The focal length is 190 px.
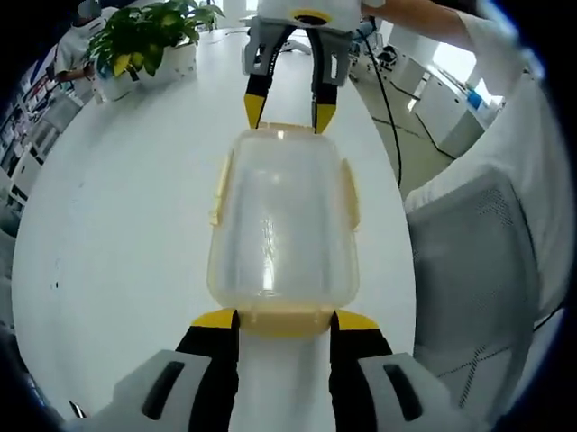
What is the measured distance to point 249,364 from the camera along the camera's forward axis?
152 mm

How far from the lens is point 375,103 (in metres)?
1.76

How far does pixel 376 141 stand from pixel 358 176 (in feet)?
0.36

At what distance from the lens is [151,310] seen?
0.16 metres

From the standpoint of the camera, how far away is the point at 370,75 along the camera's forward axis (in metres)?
2.22

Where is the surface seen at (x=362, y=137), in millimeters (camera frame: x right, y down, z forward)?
(137, -153, 298)

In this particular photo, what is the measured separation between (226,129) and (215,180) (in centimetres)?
10.8

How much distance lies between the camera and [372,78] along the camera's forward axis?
2.15 metres

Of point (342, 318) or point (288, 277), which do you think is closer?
point (342, 318)

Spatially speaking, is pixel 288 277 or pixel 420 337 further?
pixel 420 337

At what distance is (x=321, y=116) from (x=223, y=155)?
0.497ft

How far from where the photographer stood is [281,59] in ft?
1.45

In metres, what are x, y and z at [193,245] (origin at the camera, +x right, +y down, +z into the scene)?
(-0.106, 0.026, 0.198)

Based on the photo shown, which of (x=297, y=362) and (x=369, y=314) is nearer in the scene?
(x=297, y=362)

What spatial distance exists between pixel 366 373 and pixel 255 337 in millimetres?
146

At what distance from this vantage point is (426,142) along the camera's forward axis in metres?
1.60

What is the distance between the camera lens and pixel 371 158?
0.28 metres

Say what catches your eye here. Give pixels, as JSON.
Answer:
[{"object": "grey mesh chair", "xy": [478, 261]}, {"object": "potted green plant", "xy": [149, 40]}, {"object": "clear plastic container", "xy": [281, 216]}, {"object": "white table", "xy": [117, 207]}]
